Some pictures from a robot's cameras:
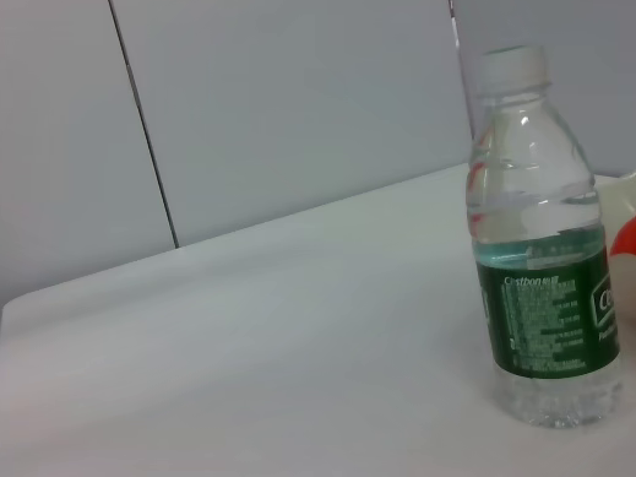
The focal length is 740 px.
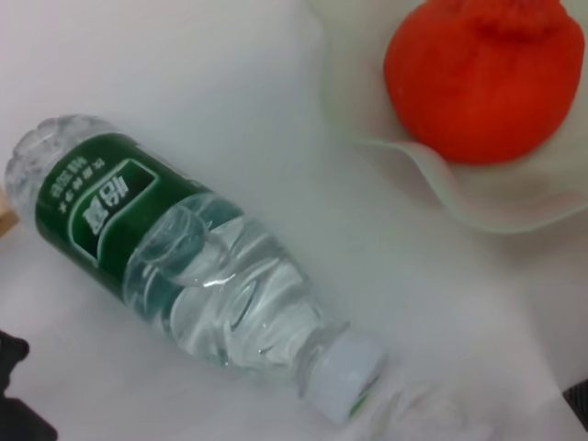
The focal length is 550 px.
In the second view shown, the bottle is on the left.
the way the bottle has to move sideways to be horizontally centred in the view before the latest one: left.
